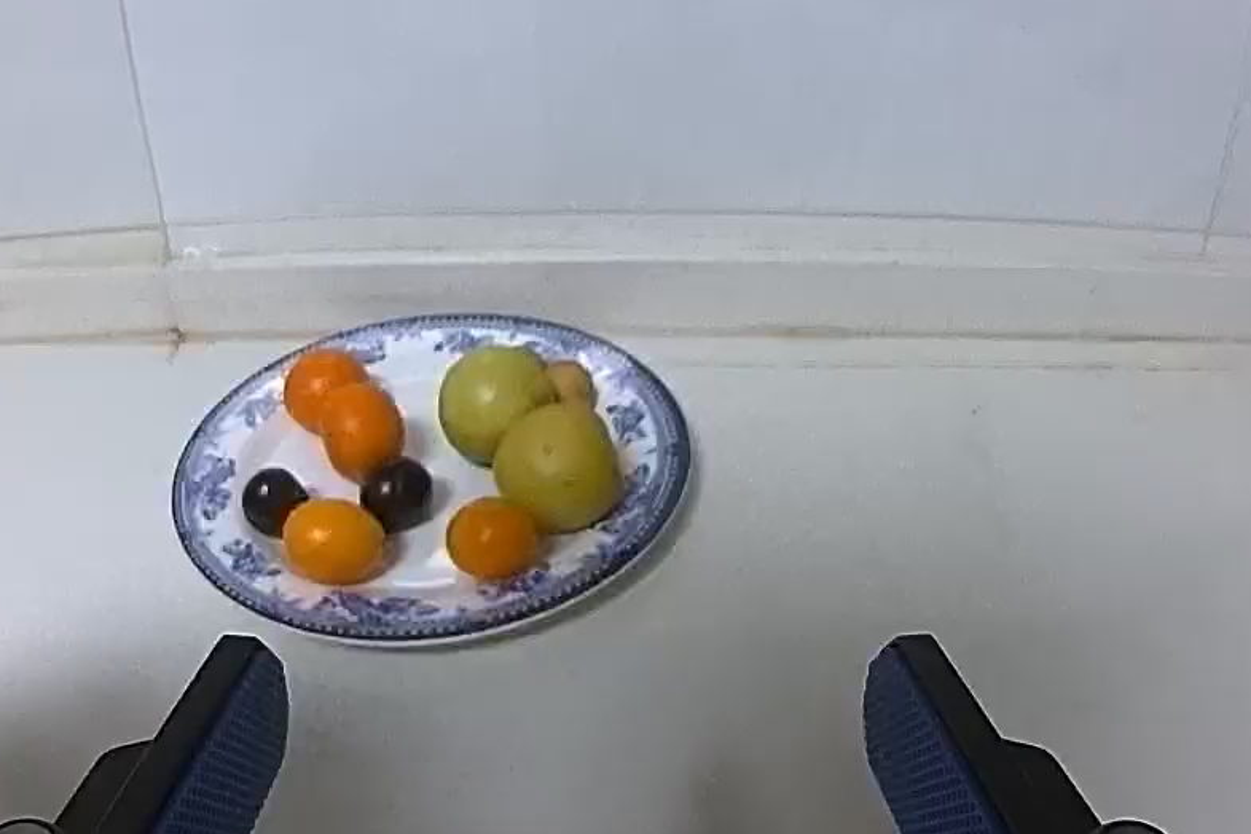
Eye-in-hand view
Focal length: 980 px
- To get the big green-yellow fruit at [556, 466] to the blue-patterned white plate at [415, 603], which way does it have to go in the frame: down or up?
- Down
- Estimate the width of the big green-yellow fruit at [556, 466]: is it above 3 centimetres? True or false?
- True
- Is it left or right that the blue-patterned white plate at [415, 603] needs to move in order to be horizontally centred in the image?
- Right
